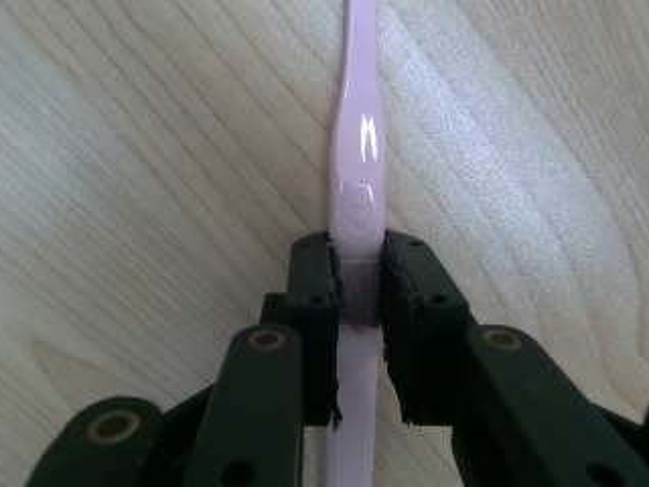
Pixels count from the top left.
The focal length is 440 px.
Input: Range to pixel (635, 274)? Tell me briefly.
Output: 0.111 m, roughly.
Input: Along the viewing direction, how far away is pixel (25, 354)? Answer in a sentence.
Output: I'd say 0.115 m.
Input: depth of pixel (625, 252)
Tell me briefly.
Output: Roughly 0.110 m.
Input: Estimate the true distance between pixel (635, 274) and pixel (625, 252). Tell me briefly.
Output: Roughly 0.007 m in a straight line.
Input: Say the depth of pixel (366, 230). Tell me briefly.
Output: Close to 0.087 m.
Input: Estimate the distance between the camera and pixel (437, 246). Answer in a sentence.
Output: I'd say 0.109 m.
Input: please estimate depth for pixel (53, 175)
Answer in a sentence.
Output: I'd say 0.103 m.
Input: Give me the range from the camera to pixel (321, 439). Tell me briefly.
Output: Approximately 0.104 m.
